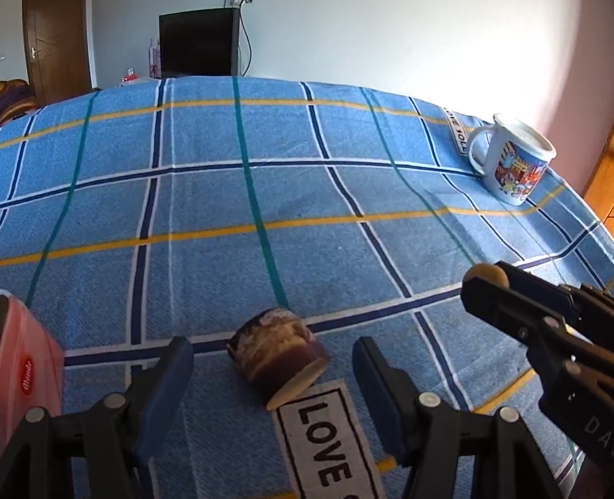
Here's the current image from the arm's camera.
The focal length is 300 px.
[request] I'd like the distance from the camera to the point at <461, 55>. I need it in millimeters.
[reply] 789
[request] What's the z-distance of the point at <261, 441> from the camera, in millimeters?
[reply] 102
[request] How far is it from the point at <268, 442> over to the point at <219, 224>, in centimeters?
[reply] 13.9
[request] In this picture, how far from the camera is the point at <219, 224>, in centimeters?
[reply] 19.1
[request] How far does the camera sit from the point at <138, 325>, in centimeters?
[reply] 12.7
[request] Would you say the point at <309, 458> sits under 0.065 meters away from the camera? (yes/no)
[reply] No.
